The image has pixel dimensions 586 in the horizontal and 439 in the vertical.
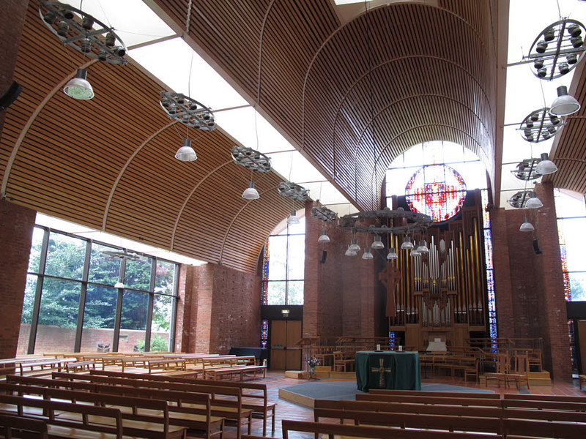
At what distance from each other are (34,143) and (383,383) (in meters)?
8.81

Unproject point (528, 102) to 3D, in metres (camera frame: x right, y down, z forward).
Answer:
(4.88, -2.44, 9.80)

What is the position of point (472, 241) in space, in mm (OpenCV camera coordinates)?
(6668, 801, 17531)

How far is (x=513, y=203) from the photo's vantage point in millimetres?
12117

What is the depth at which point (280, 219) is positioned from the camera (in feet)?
62.0

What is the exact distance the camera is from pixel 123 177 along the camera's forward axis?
39.4 feet

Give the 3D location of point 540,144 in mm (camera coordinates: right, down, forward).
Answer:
(6523, -1975, 12438)

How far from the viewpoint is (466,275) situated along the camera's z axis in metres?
17.2

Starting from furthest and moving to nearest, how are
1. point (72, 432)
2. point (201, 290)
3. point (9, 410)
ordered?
point (201, 290) > point (9, 410) > point (72, 432)

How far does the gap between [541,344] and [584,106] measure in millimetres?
8321

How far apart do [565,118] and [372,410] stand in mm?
9233

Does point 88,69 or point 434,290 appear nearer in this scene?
point 88,69

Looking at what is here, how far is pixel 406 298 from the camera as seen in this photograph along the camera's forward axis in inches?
704

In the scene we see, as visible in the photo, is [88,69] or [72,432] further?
[88,69]

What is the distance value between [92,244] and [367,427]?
12030 mm

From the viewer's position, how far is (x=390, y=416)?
160 inches

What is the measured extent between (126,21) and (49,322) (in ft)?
27.3

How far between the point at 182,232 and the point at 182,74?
6.87 m

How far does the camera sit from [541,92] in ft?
31.0

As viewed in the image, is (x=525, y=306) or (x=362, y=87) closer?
(x=362, y=87)

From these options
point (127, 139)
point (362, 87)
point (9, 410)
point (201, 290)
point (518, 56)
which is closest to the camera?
point (9, 410)

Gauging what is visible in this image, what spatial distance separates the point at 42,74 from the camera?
8.78 meters

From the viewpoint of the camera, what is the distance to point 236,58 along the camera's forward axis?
8.62 metres
